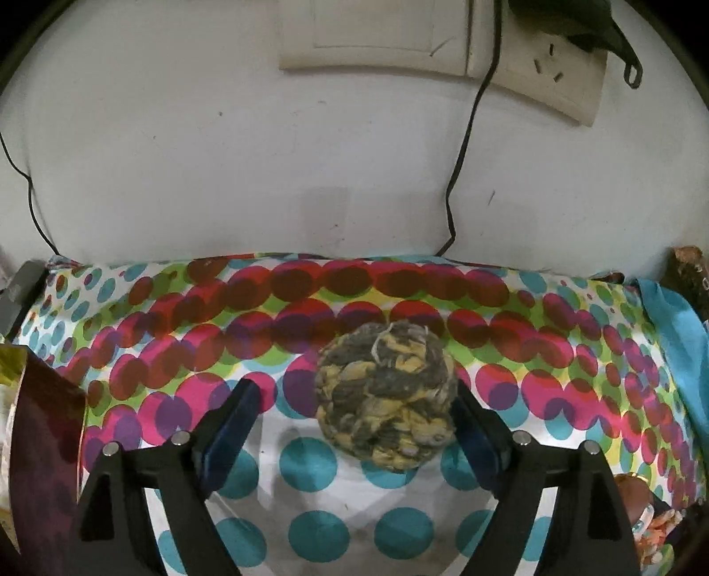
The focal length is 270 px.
Question: Where in the image do you see the white wall, and how far from the camera (in cm)?
Answer: column 177, row 155, 11.9 centimeters

Question: Kindly provide the distance between the polka-dot cloth at column 309, row 460 and the surface at column 431, row 419. (in cm)
Answer: Approx. 6.1 centimeters.

